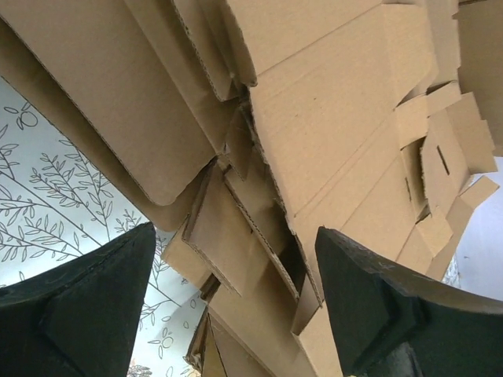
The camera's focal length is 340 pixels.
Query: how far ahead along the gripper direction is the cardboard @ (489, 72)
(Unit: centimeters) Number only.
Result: 24.5
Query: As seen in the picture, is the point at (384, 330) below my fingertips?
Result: yes
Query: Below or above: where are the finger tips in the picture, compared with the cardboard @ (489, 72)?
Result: below
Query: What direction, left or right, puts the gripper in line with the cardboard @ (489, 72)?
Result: right
